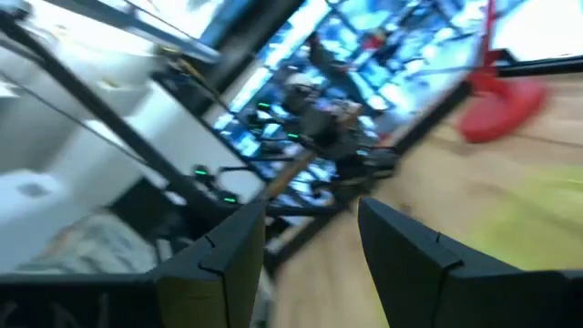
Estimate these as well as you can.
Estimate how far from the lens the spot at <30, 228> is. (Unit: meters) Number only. 2.592
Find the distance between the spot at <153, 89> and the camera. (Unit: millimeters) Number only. 3387
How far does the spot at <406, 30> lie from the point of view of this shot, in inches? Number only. 134.0
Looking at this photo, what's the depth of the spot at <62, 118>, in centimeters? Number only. 301.0
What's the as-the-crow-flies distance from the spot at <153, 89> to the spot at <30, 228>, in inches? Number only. 70.1
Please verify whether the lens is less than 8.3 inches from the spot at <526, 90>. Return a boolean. False
